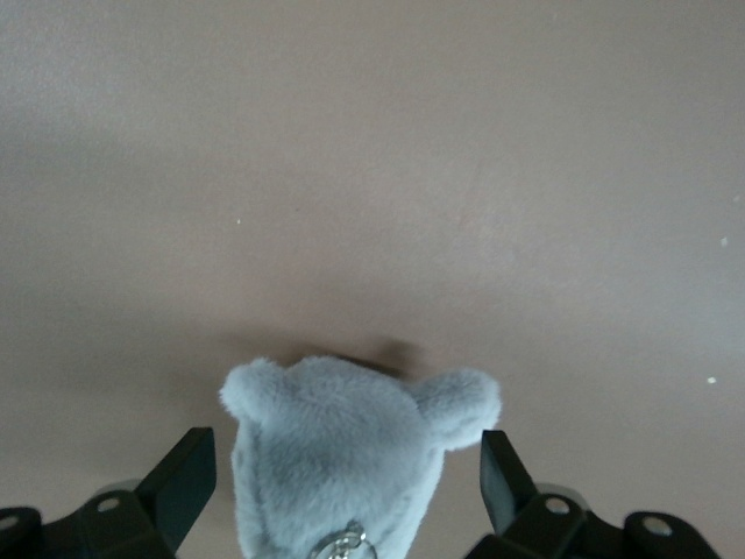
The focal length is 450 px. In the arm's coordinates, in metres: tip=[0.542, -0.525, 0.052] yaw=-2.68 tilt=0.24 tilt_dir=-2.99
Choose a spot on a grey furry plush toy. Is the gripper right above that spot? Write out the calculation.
Grey furry plush toy: pixel (340, 448)
Going straight down, the gripper lands at: (347, 455)
Gap right in the picture ≈ -0.004 m
Gap up in the picture ≈ 0.010 m
Picture right, in the arm's axes = (cos(yaw), sin(yaw)) = (cos(-2.68), sin(-2.68)) = (-0.895, -0.445)
Picture up, in the arm's axes = (-sin(yaw), cos(yaw)) = (0.445, -0.895)
Move = gap right × picture right + gap up × picture up = -0.004 × (-0.895, -0.445) + 0.010 × (0.445, -0.895) = (0.008, -0.007) m
Target = tip + move = (0.542, -0.525) + (0.008, -0.007) = (0.550, -0.532) m
Distance to move = √(0.008² + (-0.007)²) = 0.011 m
Lined up (within 0.02 m)? 0.011 < 0.02, so yes
